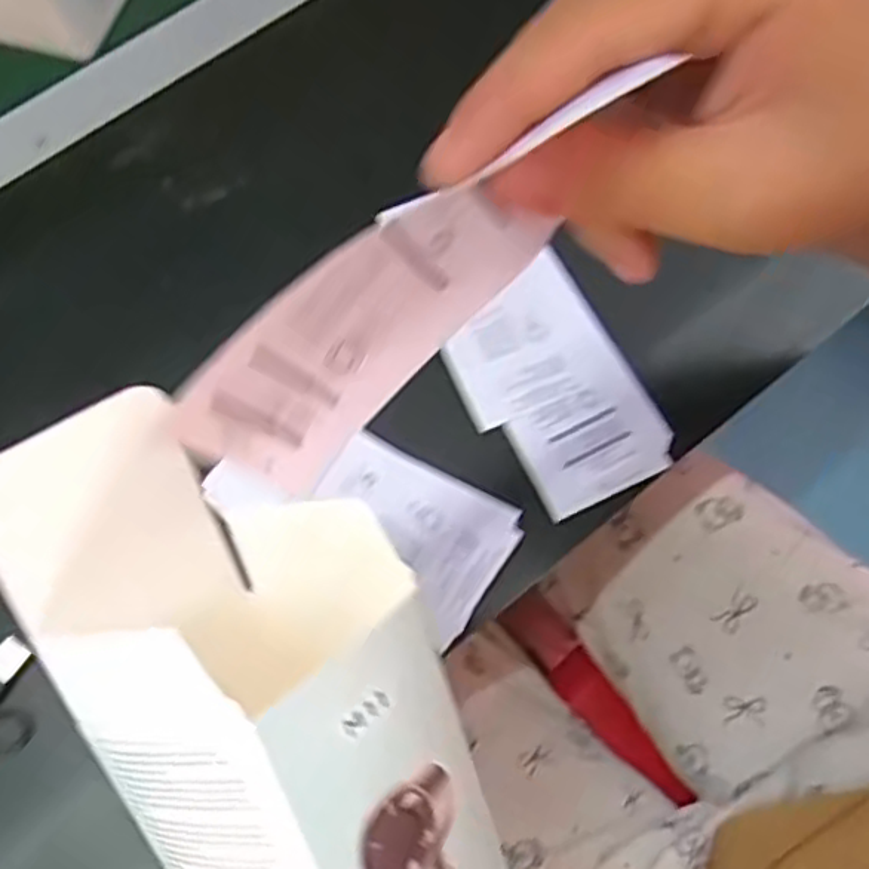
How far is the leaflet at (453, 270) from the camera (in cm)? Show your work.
Edge pixels: (246, 467), (660, 56)
True span ≈ 12.8 cm
Span in the image = √((660 - 246)² + (467 - 56)²) = 583 px
Focal length ≈ 860 px
Depth = focal length · true span / span in the image = 860 · 12.8 / 583 = 18.9 cm
